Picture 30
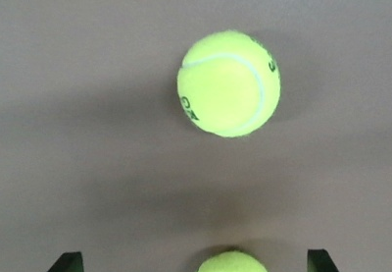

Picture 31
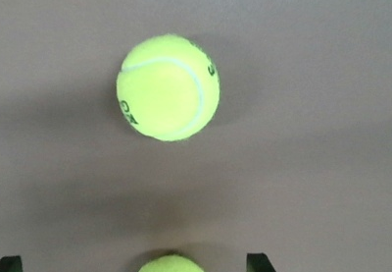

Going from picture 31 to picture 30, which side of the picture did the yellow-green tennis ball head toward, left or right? right
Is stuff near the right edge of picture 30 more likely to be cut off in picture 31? no
